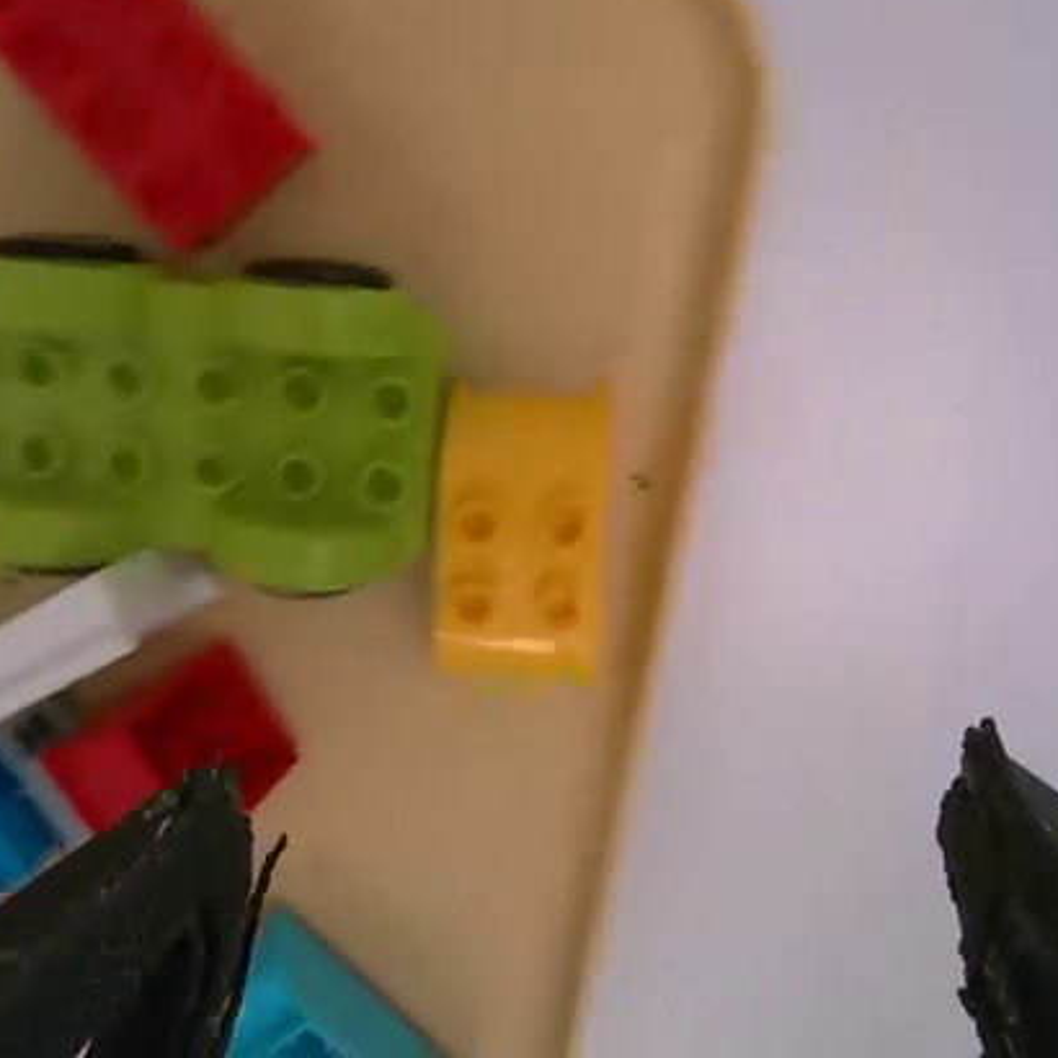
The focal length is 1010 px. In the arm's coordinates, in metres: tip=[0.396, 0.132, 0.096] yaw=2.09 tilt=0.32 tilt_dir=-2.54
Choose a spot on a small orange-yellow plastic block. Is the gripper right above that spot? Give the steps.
Small orange-yellow plastic block: at (522, 458)
Spot straight below the gripper: (593, 554)
Error right in the image ≈ -0.014 m
Error up in the image ≈ 0.018 m
Image right, in the arm's axes = (cos(yaw), sin(yaw)) = (cos(2.09), sin(2.09)) = (-0.496, 0.868)
Image up, in the arm's axes = (-sin(yaw), cos(yaw)) = (-0.868, -0.496)
Move = error right * image right + error up * image up = -0.014 * (-0.496, 0.868) + 0.018 * (-0.868, -0.496) = (-0.009, -0.021) m
New position = tip + move = (0.396, 0.132) + (-0.009, -0.021) = (0.387, 0.111) m
Distance to move = sqrt((-0.009)^2 + (-0.021)^2) = 0.023 m
Lined up (within 0.02 m)? 0.023 >= 0.02, so no
